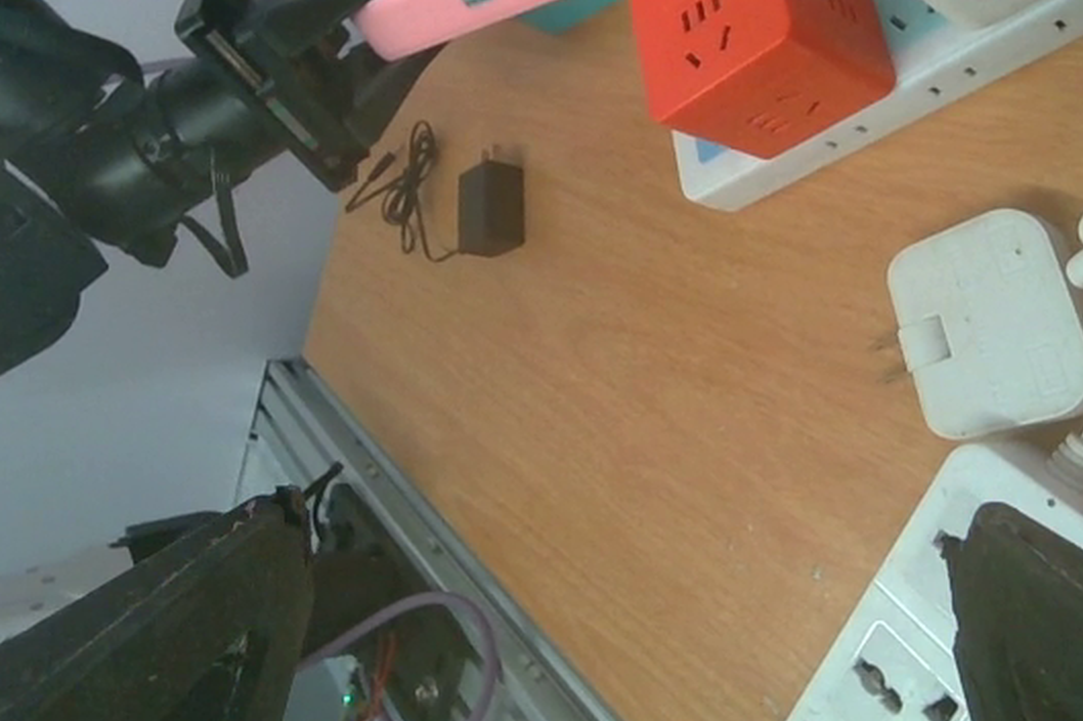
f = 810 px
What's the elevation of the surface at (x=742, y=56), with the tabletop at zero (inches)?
about 3.5 inches
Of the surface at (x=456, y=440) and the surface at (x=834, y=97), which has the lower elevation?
the surface at (x=456, y=440)
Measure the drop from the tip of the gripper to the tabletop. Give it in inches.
about 7.6 inches
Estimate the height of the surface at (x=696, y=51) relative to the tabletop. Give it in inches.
about 3.5 inches
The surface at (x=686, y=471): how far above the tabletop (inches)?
about 0.0 inches
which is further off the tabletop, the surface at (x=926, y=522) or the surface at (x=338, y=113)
the surface at (x=338, y=113)
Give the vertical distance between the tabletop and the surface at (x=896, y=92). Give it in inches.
about 1.1 inches
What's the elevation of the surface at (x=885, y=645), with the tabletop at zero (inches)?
about 1.2 inches
